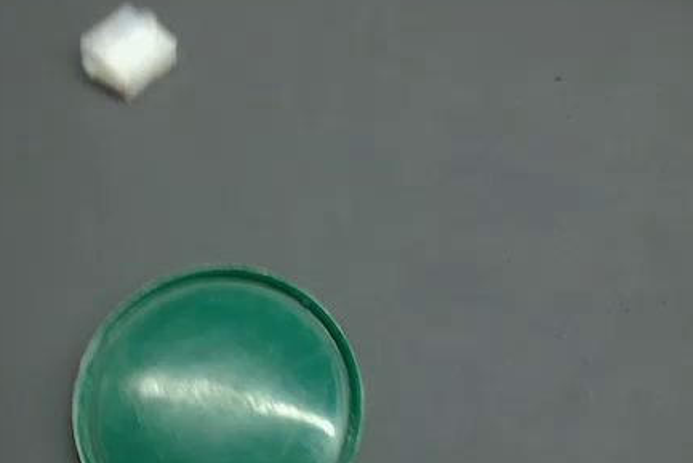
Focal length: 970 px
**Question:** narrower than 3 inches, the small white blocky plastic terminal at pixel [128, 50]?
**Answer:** yes

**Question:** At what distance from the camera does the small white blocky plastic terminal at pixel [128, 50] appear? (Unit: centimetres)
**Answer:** 34.7 centimetres

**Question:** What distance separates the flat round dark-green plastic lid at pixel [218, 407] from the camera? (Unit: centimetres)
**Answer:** 30.1 centimetres

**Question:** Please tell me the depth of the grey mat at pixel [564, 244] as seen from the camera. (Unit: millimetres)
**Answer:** 346 millimetres

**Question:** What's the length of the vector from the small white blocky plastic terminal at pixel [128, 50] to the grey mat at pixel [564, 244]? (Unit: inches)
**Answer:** 6.7 inches

